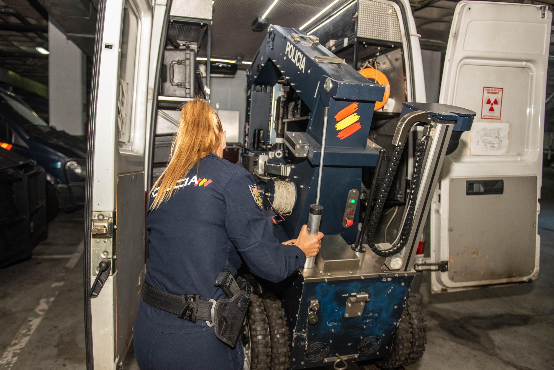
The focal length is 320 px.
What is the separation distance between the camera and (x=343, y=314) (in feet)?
6.70

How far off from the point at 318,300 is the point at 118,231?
119 centimetres

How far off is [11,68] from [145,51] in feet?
67.8

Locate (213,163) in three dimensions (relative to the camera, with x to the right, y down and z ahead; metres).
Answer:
(-0.31, -0.10, 1.56)

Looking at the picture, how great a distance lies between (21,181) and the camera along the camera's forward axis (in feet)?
14.2

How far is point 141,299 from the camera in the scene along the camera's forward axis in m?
1.66

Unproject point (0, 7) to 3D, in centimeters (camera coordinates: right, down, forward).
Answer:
(-629, -404, 734)

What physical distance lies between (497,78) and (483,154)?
710mm

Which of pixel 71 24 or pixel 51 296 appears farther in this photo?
pixel 71 24

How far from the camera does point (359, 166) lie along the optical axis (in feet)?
6.97

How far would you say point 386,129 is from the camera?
3242 mm

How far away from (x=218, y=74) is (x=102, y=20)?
6.12m

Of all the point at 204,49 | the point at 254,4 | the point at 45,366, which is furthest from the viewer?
the point at 204,49

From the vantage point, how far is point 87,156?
4.83 feet

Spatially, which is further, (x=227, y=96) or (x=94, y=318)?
(x=227, y=96)

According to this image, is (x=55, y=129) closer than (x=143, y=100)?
No

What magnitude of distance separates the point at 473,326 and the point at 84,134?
9583 mm

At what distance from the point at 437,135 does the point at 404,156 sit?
1.35 m

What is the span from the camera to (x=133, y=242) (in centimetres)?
188

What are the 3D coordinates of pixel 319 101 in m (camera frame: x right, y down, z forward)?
(0.28, -0.54, 2.09)

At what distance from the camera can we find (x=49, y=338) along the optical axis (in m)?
3.18

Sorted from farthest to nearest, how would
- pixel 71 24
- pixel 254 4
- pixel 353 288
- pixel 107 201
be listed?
pixel 71 24 → pixel 254 4 → pixel 353 288 → pixel 107 201

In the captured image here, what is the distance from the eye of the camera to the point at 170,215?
4.99ft
